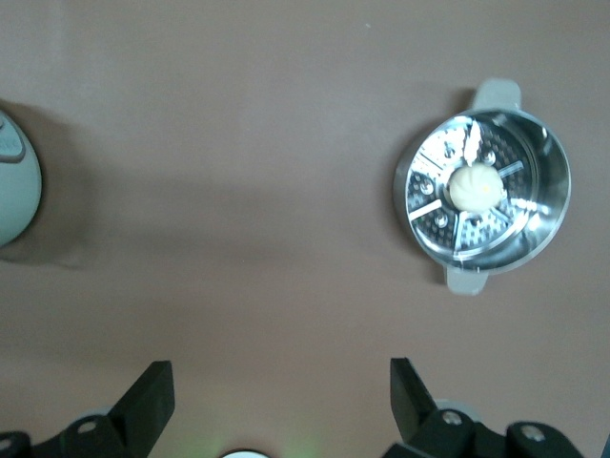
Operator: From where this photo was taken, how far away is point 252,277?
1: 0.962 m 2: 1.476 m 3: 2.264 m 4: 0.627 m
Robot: 4
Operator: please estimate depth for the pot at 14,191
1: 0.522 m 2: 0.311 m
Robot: 1
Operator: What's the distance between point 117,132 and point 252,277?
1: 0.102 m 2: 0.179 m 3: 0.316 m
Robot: 3
